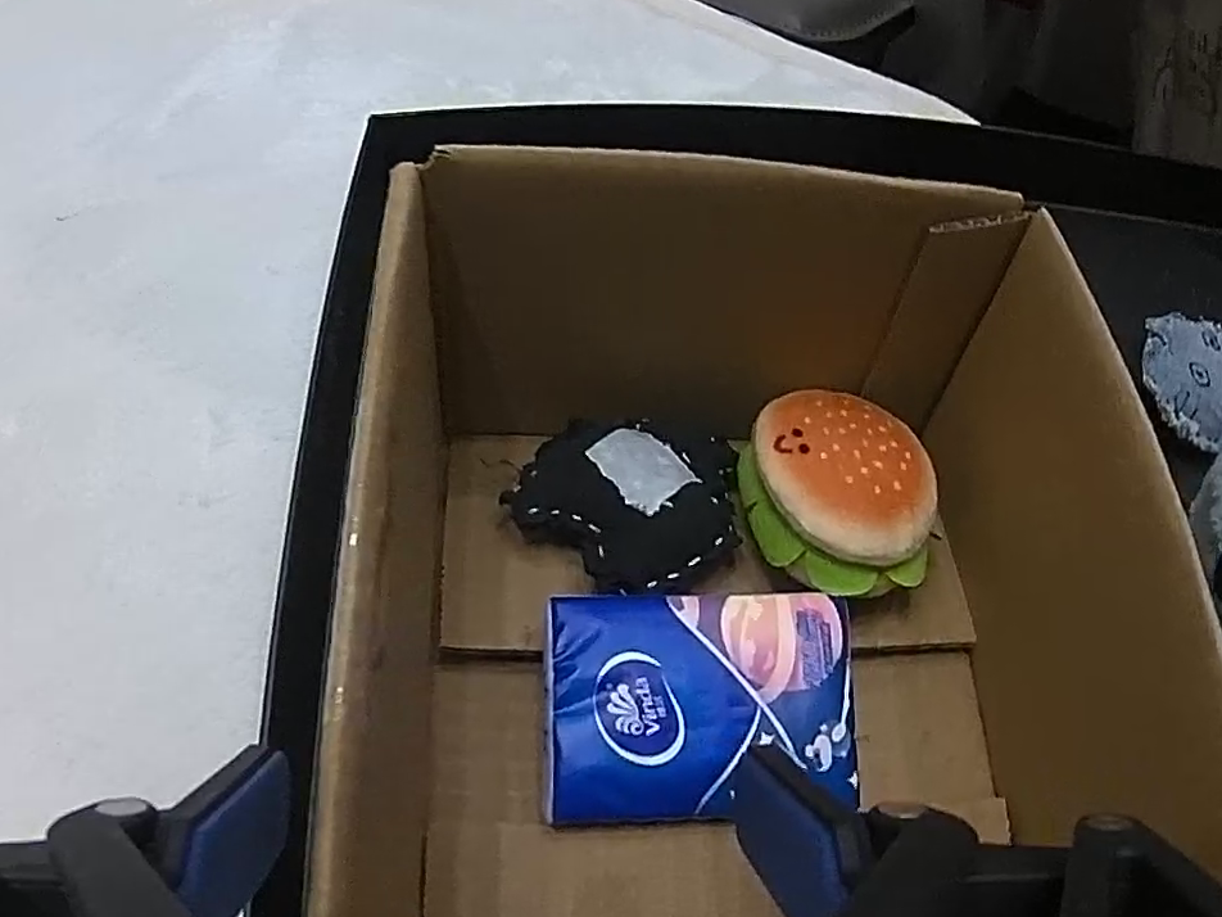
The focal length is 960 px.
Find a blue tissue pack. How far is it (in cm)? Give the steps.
Location: (665, 689)
Edge pixels: (693, 596), (703, 818)
Apparent size = sqrt((703 - 693)**2 + (818 - 596)**2) = 222 px
Physical size ~ 5.0 cm
Distance from the camera = focal length * physical size / apparent size = 960 * 5.0 / 222 = 21.6 cm
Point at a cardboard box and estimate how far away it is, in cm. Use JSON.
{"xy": [1050, 683], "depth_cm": 19.4}
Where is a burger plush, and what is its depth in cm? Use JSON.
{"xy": [836, 480], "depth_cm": 22.2}
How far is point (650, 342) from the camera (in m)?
0.241
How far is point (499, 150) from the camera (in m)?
0.200
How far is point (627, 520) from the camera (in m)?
0.233
